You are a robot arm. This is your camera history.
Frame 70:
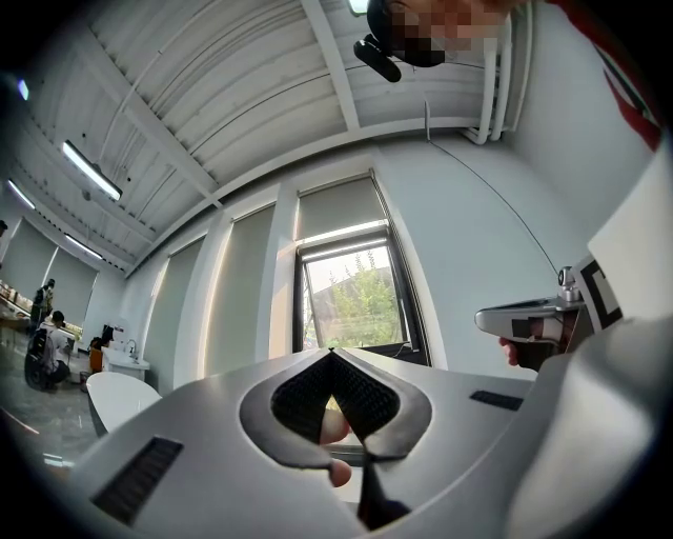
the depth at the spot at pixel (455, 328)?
0.519 m.
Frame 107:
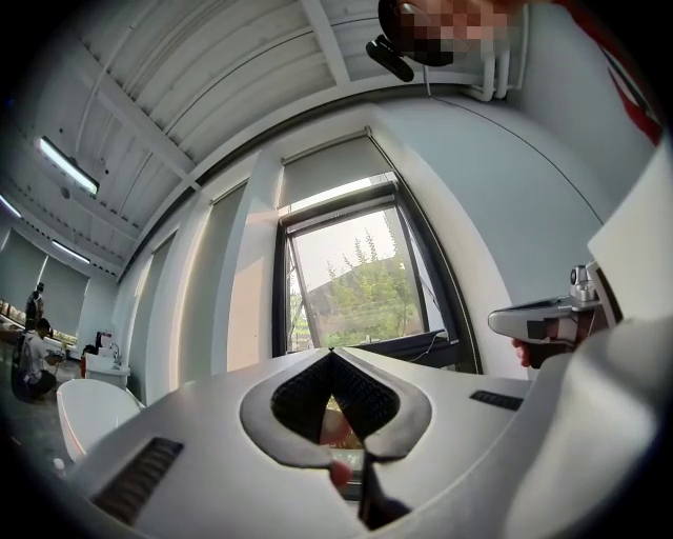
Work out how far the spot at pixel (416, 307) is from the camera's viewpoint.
0.816 m.
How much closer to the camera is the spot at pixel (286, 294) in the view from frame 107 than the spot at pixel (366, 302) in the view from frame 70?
0.430 m.
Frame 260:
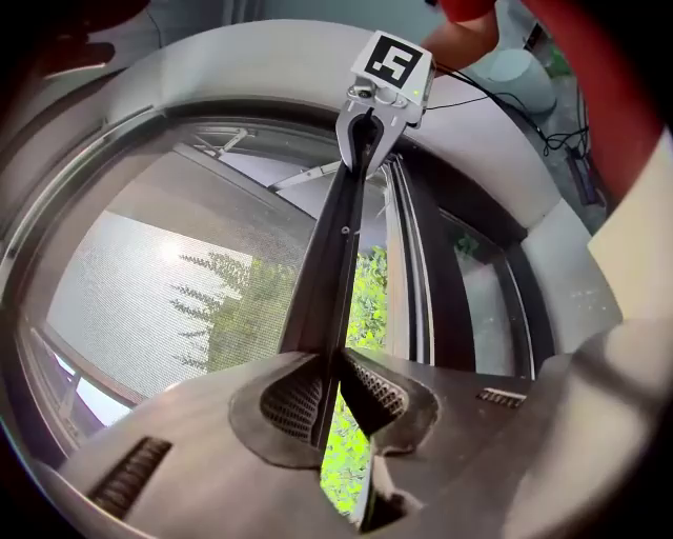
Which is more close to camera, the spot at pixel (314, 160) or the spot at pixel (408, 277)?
The spot at pixel (408, 277).
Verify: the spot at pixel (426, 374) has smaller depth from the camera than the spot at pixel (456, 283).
Yes.
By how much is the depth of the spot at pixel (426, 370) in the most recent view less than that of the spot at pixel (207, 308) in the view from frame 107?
0.769 m.
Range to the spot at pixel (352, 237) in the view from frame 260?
0.146 m.
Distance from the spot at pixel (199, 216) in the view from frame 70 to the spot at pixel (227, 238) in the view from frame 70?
0.879 m.
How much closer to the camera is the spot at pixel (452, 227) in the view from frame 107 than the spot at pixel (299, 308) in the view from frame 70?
0.577 m.
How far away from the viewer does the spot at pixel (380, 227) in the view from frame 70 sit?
1.094 m.
